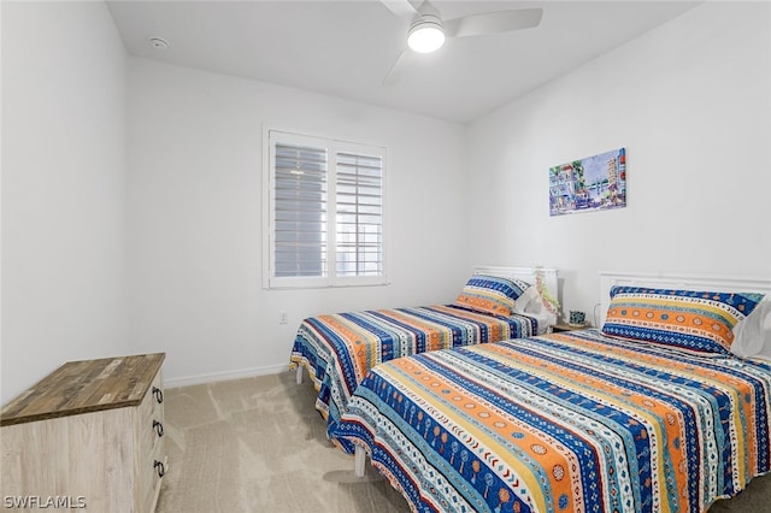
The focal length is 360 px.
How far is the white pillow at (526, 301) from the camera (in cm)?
339.3
